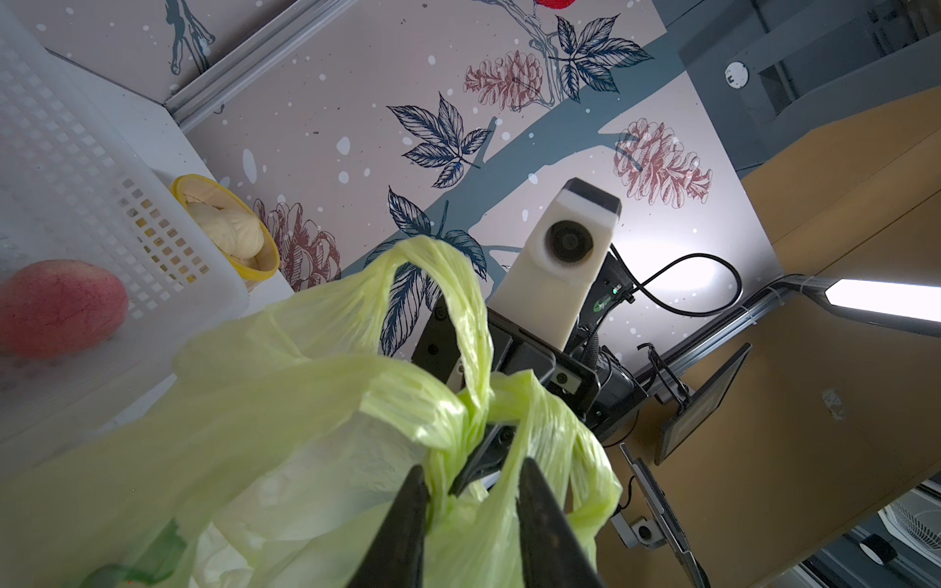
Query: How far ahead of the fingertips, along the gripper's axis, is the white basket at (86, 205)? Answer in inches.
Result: roughly 9.5 in
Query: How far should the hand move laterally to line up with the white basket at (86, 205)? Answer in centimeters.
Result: left: 35.1 cm
